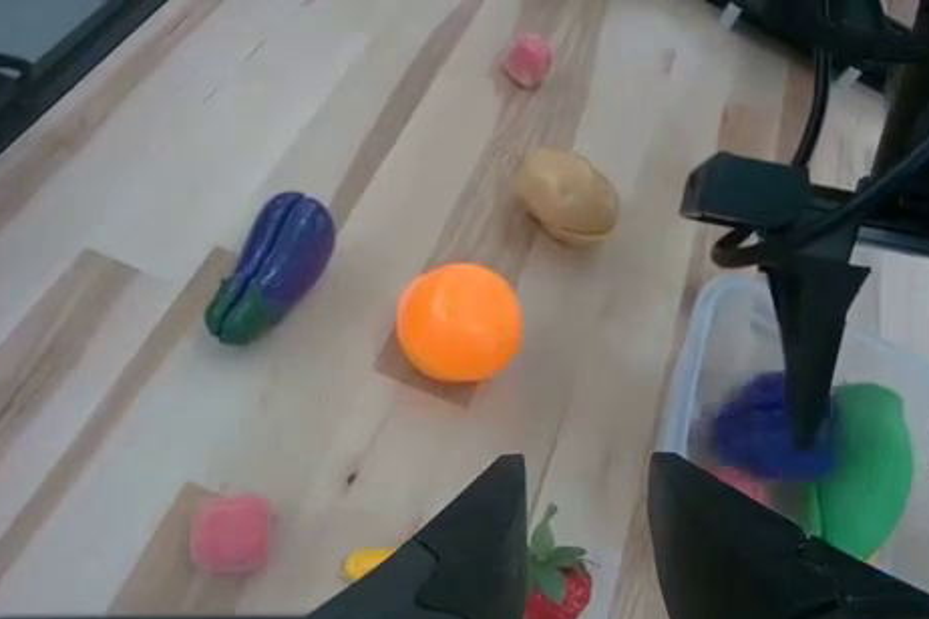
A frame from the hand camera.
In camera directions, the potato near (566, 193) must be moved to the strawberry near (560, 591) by 0.7cm left, 17.1cm down and 8.9cm back.
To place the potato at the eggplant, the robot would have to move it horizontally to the left in the image.
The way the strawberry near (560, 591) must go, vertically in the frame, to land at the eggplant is up.
